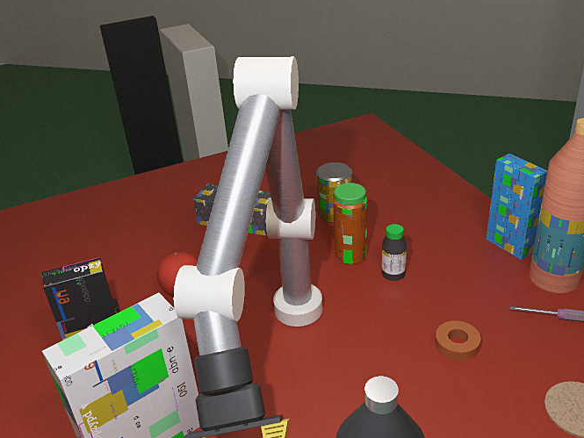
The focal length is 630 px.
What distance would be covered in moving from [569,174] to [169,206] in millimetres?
840

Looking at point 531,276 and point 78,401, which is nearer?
point 78,401

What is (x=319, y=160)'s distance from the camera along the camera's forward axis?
1557mm

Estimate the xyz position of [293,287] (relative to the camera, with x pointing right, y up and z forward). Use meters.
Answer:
(0.003, -0.114, 1.052)

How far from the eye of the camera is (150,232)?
1347mm

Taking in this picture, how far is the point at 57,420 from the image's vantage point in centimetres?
95.4

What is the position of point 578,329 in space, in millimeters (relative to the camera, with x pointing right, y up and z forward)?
(471, -182, 1032)

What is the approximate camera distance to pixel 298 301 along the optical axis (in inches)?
42.12

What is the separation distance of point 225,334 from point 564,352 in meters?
0.575

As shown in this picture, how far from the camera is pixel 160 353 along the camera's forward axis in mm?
815

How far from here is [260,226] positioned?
1298 mm

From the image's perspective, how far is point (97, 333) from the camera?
2.602ft

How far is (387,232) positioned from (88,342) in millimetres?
555

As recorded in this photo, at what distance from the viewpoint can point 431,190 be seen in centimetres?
141.1

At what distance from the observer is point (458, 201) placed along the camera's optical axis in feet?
4.483

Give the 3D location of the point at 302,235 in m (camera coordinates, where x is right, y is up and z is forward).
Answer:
(0.016, -0.026, 0.982)

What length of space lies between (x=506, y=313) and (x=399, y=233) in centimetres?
22.6

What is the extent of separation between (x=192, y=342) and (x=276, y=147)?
1.335 feet

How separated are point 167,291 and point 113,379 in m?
0.363
